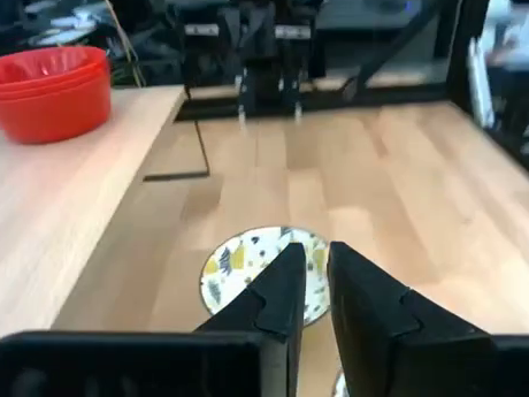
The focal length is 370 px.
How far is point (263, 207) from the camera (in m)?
0.49
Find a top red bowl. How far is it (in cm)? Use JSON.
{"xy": [36, 68], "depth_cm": 38.1}
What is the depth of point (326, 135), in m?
0.65
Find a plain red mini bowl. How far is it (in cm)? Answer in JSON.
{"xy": [52, 116], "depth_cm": 32.5}
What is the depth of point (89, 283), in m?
0.21
